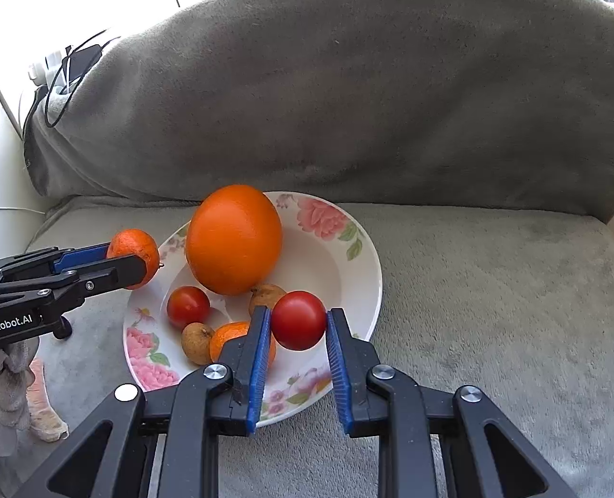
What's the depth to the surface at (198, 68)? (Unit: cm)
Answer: 17.4 cm
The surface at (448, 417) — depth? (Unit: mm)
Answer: 63 mm
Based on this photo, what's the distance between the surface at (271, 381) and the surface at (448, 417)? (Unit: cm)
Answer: 10.8 cm
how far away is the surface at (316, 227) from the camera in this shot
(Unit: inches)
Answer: 8.3 in
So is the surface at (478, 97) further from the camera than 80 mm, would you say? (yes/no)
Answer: Yes
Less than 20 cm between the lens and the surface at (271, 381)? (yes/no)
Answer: Yes
